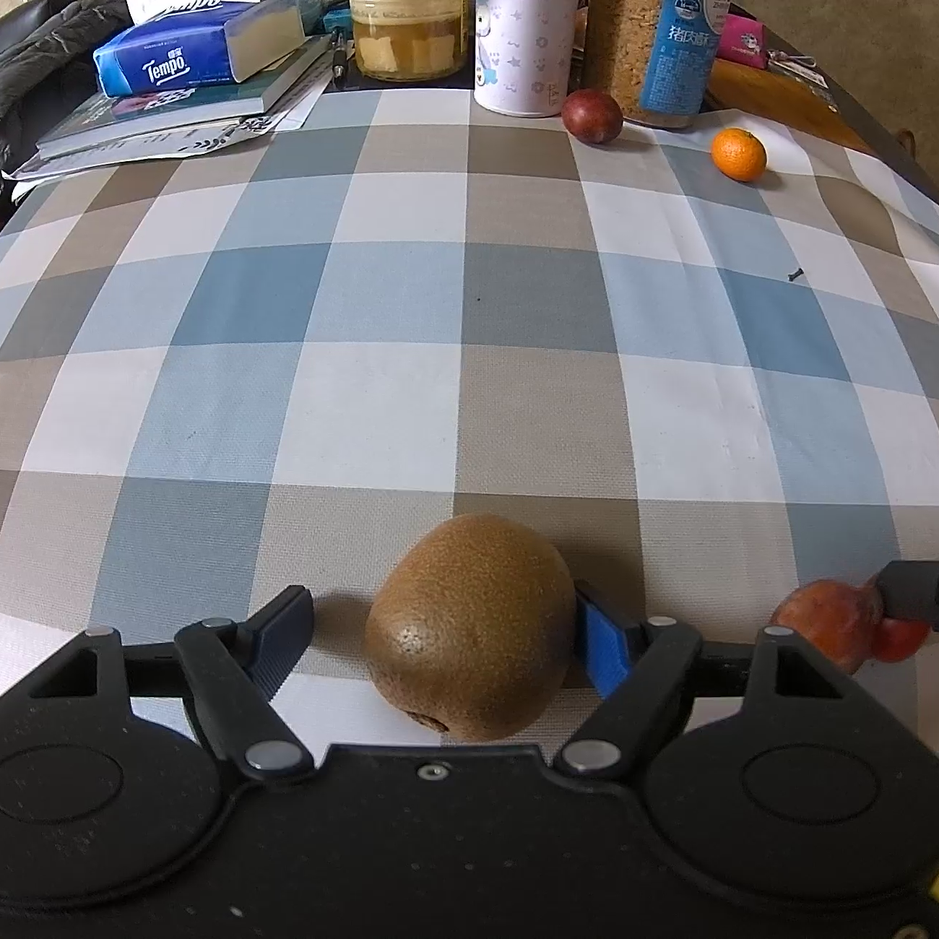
**Question:** Suppose a depth sensor read the small orange at <738, 154> as exactly as far away as the brown kiwi, and the reading for the brown kiwi was accurate. Was the reading for the small orange at <738, 154> too high or too low?
**Answer:** too low

**Question:** Sliding a ruler held flat across the picture from its top edge downward, which of the brown kiwi or the small orange at <738, 154> does the ruler reach first?
**Answer:** the small orange

**Question:** Suppose the brown kiwi and the small orange at <738, 154> swapped positions. From the camera's view, which side of the small orange at <738, 154> would the brown kiwi sit on, right or left?
**Answer:** right

**Question:** If the rule is 'grab the brown kiwi unless it is farther from the camera than the small orange at <738, 154>', should the brown kiwi be grabbed?
**Answer:** yes

**Question:** Would the small orange at <738, 154> be cut away before the middle if you cropped the photo bit by bit from its left side?
**Answer:** no

**Question:** In pixel coordinates where y counts downward from the top row, which of the brown kiwi or the small orange at <738, 154> has the larger y value?
**Answer:** the brown kiwi

